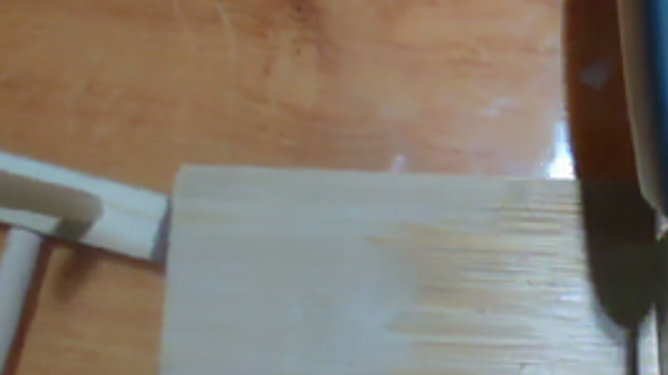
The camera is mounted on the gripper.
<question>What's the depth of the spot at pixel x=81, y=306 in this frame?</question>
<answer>34.8 cm</answer>
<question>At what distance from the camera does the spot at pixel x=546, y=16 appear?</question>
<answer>33.3 cm</answer>
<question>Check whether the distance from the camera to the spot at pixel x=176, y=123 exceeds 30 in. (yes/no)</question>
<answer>No</answer>
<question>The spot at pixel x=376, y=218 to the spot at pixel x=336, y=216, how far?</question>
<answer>1.1 cm</answer>
